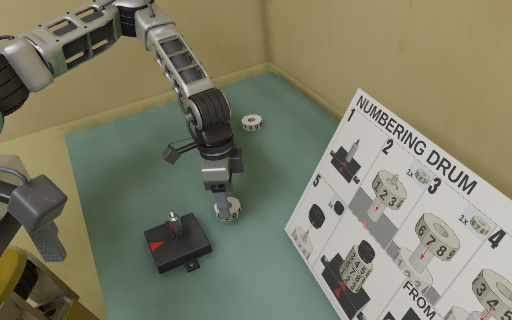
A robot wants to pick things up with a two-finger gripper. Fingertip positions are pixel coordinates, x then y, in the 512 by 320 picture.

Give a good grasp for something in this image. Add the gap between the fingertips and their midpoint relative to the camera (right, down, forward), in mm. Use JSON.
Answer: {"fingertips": [[238, 126], [266, 123]], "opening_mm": 73, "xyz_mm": [-10, -93, 1138]}

